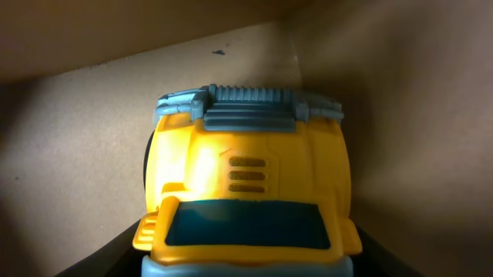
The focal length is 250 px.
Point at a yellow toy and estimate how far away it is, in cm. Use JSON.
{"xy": [247, 169], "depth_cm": 6.4}
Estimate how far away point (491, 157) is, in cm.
6.2
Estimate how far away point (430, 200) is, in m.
0.081
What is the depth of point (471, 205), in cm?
7.0
